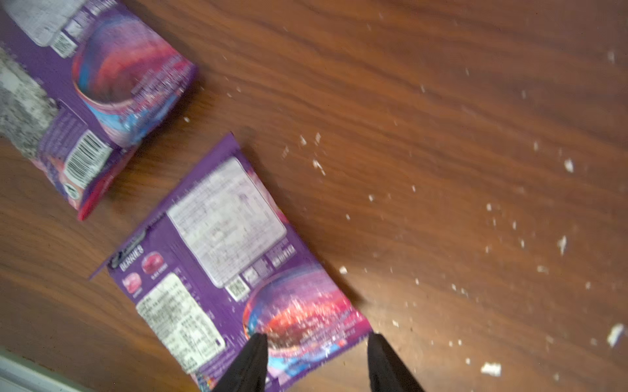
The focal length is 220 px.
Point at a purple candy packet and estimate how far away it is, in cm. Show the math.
Location: (219, 274)
Edge pixels: (157, 337), (297, 235)
Span in the image = √((297 - 157)² + (337 - 235)²) = 173 px
True span ≈ 12.0 cm
Depth = focal length · true span / span in the image = 220 · 12.0 / 173 = 15.3 cm
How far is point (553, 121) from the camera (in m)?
0.145
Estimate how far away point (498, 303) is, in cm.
15.4
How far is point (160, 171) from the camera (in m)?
0.166
